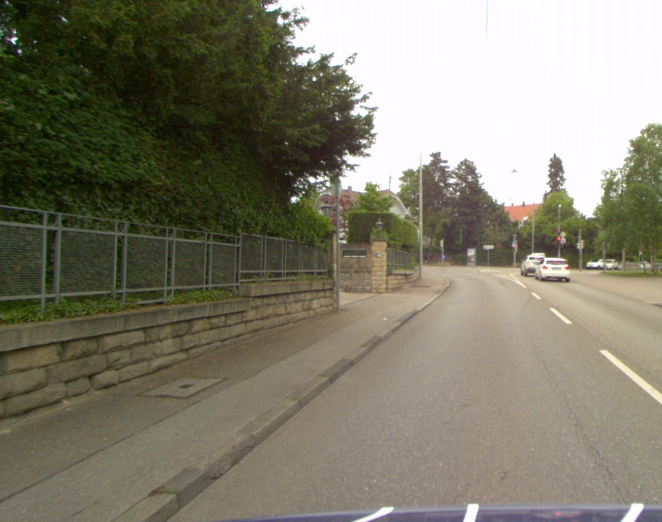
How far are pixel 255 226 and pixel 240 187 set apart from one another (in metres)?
0.76

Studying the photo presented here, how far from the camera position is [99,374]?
19.7 feet

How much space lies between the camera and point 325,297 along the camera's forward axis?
1259 centimetres

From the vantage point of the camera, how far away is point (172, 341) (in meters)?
7.06

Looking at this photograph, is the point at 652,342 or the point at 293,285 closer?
the point at 652,342

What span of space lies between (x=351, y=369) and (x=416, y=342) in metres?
2.60

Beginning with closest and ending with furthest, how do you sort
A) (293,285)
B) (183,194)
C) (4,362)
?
(4,362) < (183,194) < (293,285)

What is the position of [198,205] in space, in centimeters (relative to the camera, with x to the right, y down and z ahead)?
(-170, -78, 774)

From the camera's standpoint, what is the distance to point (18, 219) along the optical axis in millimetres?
5529

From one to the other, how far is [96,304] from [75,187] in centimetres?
128

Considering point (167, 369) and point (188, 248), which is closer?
point (167, 369)

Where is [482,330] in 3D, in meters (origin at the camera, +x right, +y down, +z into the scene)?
(3.33, 1.54, 10.22)

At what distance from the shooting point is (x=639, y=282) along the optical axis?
24078mm

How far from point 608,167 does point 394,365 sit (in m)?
33.8

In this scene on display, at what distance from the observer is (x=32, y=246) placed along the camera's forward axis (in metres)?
5.41

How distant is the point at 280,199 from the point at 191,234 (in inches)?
104

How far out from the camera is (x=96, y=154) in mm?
5957

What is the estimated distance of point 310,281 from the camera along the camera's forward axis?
11.9 m

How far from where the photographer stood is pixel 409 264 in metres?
24.7

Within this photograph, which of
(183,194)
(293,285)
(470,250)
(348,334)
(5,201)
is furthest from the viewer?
(470,250)

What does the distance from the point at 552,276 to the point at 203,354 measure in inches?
923

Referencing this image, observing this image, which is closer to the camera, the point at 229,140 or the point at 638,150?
the point at 229,140

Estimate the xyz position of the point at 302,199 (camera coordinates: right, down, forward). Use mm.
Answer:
(-475, -1356, 11375)
